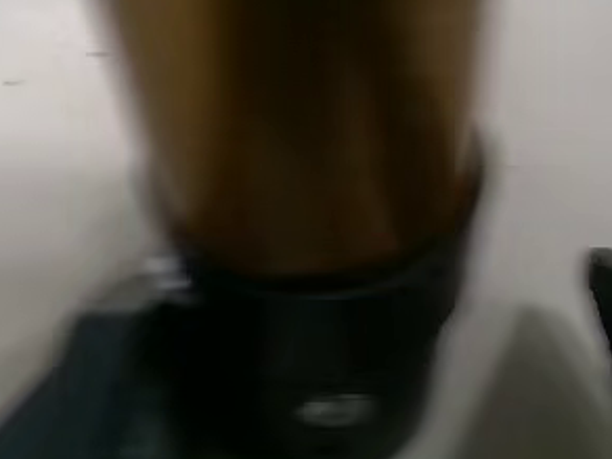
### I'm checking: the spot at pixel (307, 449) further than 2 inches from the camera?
Yes

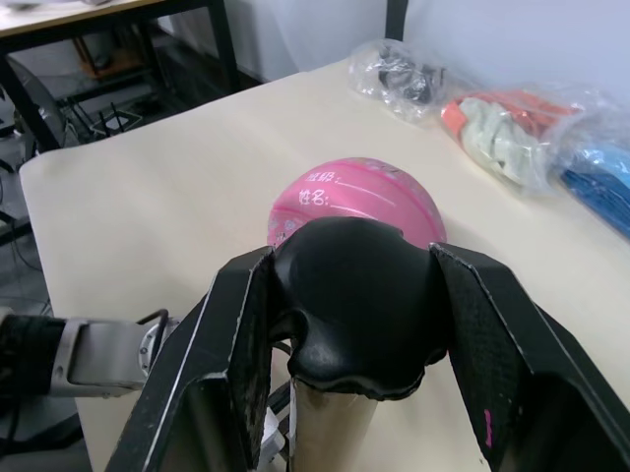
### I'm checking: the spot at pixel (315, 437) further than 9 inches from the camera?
No

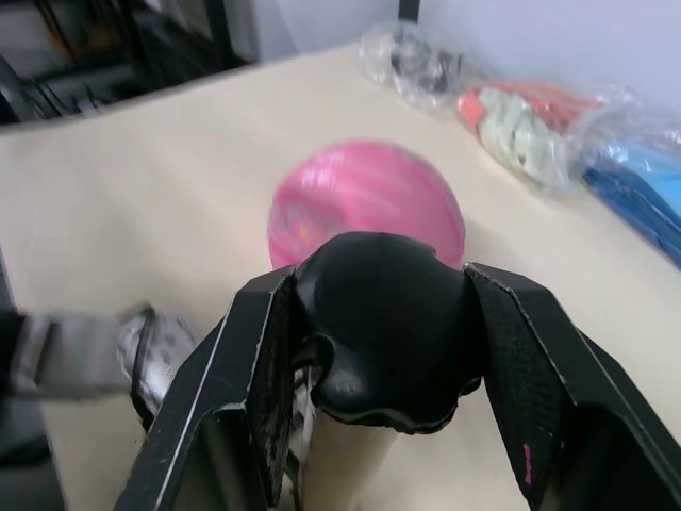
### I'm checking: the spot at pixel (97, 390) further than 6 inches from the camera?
Yes

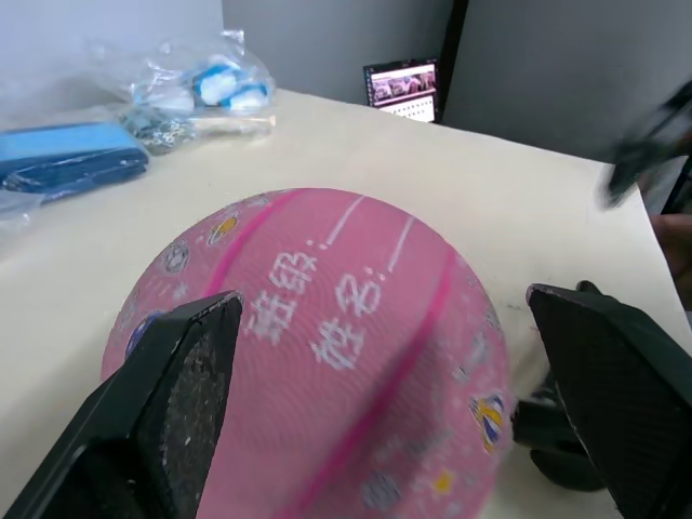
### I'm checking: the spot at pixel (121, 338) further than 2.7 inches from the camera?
Yes

